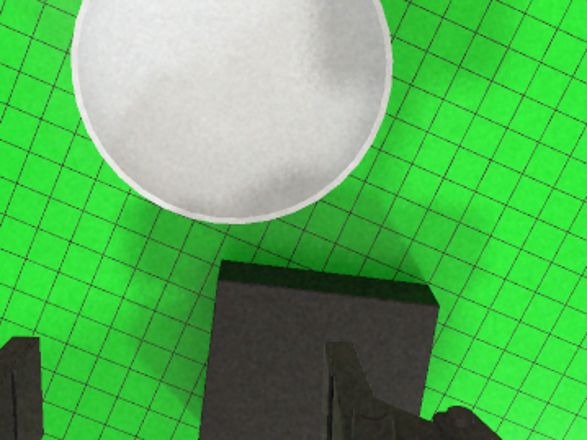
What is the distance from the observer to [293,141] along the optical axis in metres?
0.39

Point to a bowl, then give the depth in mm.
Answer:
(231,62), 379 mm

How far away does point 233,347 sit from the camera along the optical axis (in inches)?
15.47

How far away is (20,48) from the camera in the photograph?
1.240ft

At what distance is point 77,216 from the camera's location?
0.40 m

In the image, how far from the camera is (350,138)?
0.37 m

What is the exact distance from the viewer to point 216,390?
0.40 meters

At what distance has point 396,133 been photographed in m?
0.40

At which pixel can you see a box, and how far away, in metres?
(286, 355), 0.395 metres
